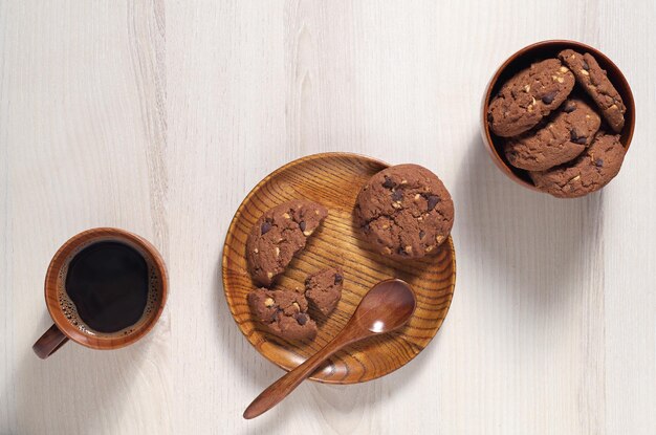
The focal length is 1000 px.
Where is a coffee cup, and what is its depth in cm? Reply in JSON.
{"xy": [103, 290], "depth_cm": 63.6}
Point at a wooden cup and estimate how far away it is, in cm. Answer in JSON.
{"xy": [526, 62], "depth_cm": 62.2}
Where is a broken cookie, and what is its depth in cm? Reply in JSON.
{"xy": [281, 238], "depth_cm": 63.2}
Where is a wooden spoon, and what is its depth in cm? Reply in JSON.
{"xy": [357, 328], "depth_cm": 63.8}
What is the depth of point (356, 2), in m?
0.66
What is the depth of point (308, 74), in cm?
66.3
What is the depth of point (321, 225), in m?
0.65
